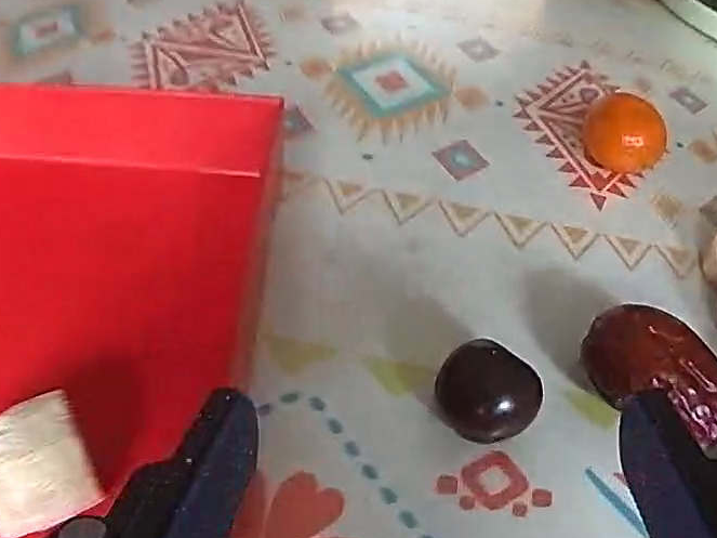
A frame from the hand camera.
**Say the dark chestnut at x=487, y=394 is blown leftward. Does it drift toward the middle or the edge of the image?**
The middle

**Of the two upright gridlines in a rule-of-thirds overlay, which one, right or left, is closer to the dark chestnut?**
Right

